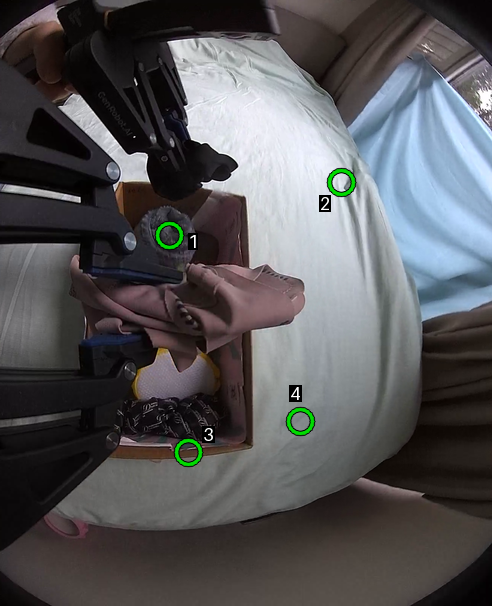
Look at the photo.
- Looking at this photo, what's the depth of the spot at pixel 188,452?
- 19 centimeters.
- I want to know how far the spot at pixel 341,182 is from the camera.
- 55 centimeters.
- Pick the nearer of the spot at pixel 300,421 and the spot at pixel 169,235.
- The spot at pixel 169,235.
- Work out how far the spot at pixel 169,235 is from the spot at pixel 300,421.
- 34 centimeters.
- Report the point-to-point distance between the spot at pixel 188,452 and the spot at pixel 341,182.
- 70 centimeters.
